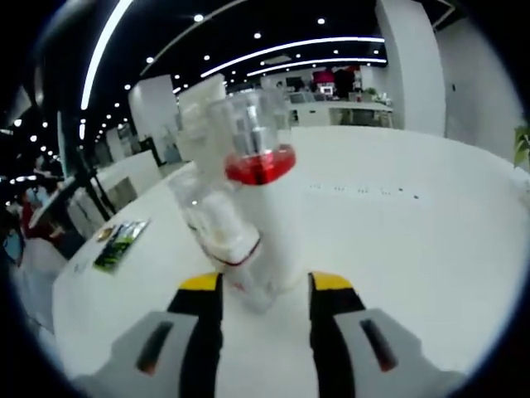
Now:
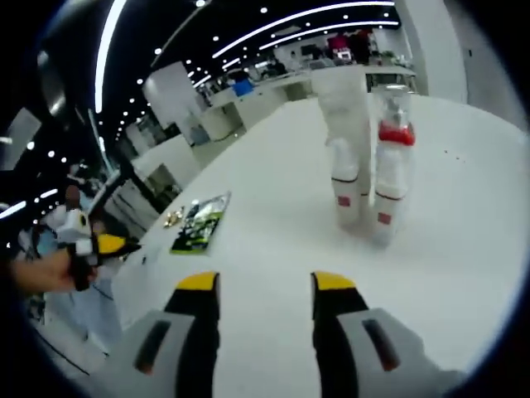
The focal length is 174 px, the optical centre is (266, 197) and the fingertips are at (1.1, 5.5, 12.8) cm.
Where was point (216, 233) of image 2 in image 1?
[125, 256]
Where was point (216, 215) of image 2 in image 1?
[128, 239]
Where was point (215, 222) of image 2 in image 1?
[126, 246]
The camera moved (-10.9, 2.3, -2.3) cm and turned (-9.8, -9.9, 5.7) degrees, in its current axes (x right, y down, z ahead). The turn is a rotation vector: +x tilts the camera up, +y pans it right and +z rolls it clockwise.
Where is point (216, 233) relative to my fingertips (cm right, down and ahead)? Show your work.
Match in image 1: (125, 256)
Lens distortion: too large to triangulate
Depth ≈ 29.9 cm
Right of the camera ≈ -8.9 cm
Down from the camera ≈ 6.5 cm
From the fingertips = (right, down, depth) - fingertips = (-8.9, 6.5, 29.9) - (1.1, 5.5, 12.8) = (-10.0, 1.0, 17.1) cm
Between the fingers? no
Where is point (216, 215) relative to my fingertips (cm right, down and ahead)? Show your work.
Match in image 1: (128, 239)
Lens distortion: too large to triangulate
Depth ≈ 33.5 cm
Right of the camera ≈ -9.9 cm
Down from the camera ≈ 3.6 cm
From the fingertips = (right, down, depth) - fingertips = (-9.9, 3.6, 33.5) - (1.1, 5.5, 12.8) = (-11.0, -1.9, 20.7) cm
Between the fingers? no
